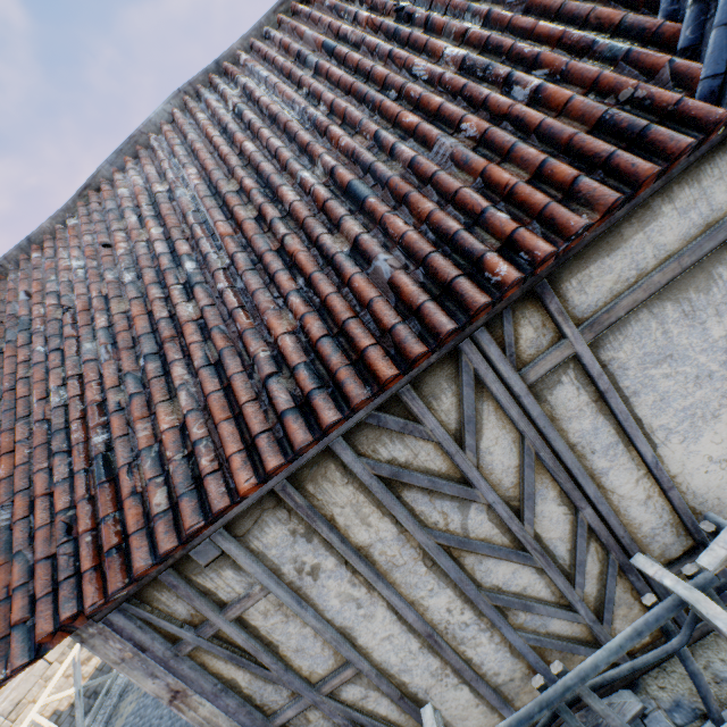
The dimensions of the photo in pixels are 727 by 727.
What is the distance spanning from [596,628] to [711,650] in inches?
32.0

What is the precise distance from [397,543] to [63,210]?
197 inches

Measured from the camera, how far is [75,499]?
2.41m

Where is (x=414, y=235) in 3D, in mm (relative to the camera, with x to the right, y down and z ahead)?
(282, -712, 2025)

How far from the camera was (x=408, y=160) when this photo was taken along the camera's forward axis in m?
2.27

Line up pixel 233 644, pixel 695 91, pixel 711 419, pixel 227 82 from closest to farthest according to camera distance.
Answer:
pixel 695 91, pixel 711 419, pixel 233 644, pixel 227 82

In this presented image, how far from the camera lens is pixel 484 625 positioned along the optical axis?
96.0 inches

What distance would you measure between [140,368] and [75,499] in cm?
94

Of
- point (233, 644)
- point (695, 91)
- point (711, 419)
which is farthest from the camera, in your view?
point (233, 644)

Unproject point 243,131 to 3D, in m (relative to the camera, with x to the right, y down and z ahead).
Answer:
(-1.09, -2.11, 3.30)

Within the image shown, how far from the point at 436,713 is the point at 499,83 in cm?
402

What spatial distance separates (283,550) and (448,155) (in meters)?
2.57

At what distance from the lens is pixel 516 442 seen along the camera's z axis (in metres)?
2.12

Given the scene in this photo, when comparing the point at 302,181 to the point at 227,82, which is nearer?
the point at 302,181

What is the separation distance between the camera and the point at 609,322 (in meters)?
1.95

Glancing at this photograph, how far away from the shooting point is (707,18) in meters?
1.73

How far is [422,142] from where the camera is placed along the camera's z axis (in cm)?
233

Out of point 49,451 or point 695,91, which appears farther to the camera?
point 49,451

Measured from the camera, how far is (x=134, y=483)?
2215 mm

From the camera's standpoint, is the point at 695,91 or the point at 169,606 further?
the point at 169,606

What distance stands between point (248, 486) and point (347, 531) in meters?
0.70

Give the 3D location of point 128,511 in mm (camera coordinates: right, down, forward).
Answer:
(-1357, 858, 2104)

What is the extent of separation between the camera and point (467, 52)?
241 cm
